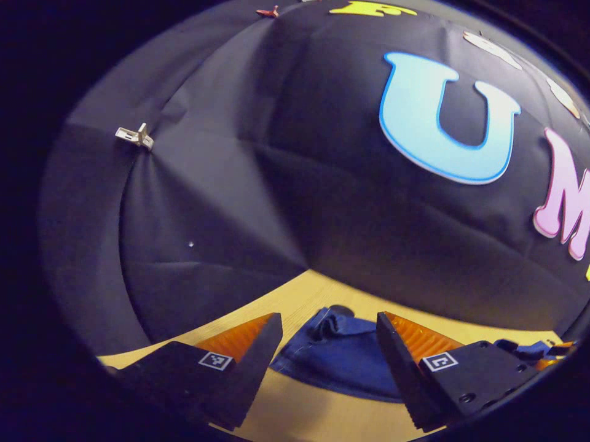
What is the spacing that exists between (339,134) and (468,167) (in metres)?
0.251

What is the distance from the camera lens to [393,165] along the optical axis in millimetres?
304

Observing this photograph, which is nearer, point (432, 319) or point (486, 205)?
point (486, 205)

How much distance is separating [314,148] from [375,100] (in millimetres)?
160

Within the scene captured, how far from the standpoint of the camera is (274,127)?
0.388 meters

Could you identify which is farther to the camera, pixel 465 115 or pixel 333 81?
pixel 333 81

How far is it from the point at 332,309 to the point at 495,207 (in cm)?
39.3

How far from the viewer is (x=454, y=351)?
5.1 cm

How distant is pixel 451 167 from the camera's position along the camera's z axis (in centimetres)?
24.8

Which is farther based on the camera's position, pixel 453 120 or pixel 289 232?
pixel 289 232

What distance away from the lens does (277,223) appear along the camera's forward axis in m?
0.461

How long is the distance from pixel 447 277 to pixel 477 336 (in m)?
0.236

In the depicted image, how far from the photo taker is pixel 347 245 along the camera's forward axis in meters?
0.408

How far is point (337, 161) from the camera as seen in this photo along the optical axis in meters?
0.353

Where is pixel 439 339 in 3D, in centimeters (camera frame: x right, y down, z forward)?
(7.9, 8.0, 7.1)

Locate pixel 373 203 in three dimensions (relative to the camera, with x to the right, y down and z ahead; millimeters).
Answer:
(147, -38, 347)

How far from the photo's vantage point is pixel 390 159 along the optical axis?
0.995 feet
